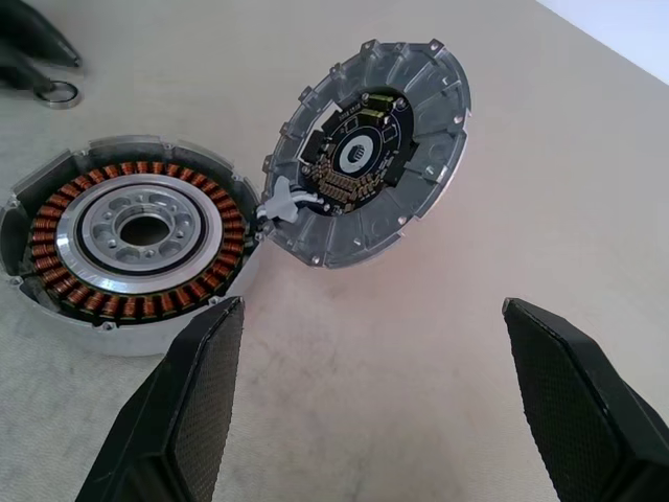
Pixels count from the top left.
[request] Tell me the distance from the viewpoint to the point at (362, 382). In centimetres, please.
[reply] 17.0 cm.
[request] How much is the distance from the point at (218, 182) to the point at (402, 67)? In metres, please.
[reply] 0.092 m.
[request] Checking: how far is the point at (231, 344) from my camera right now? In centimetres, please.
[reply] 9.5 cm.
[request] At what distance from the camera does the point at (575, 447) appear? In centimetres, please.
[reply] 7.1 cm.
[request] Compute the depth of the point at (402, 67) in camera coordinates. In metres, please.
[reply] 0.146 m.
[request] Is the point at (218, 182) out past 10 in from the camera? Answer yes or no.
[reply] No.
